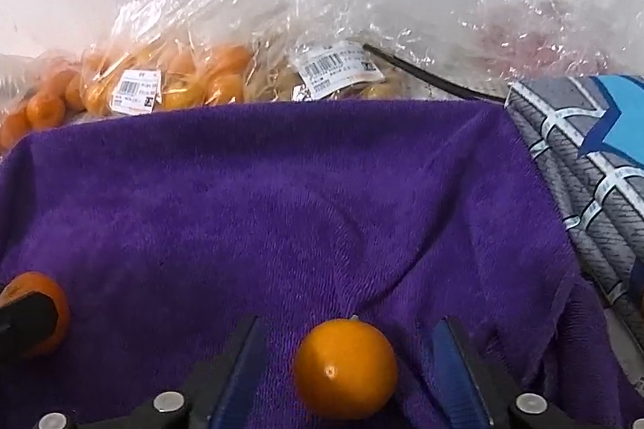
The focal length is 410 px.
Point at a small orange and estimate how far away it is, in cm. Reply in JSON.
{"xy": [343, 363], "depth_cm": 11.9}
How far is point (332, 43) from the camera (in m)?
0.259
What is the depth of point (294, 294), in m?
0.167
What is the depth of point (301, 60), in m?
0.254
